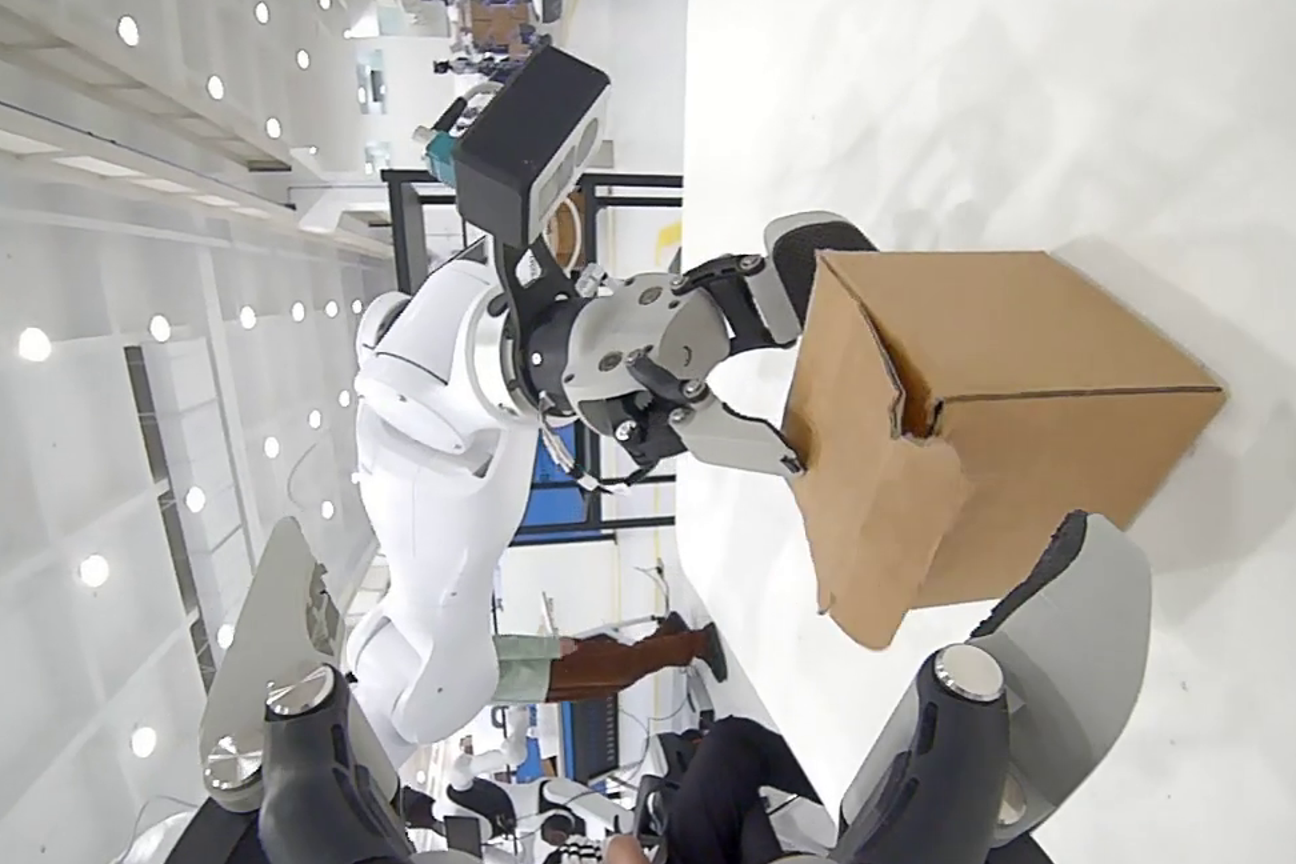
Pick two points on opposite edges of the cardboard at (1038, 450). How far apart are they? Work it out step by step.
Real size ≈ 11.2 cm
Edge pixels: (799, 450), (1186, 450)
Apparent size = 1186 − 799 = 387 px
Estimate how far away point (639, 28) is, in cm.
314.8
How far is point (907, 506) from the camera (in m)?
0.170
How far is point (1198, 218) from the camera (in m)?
0.157
